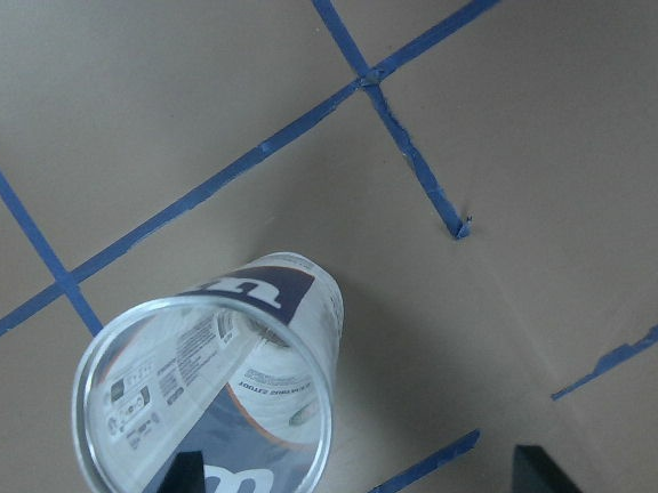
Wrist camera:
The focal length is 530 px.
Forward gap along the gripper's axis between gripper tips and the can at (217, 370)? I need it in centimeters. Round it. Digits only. 10
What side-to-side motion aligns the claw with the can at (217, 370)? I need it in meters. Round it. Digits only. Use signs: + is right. -0.06
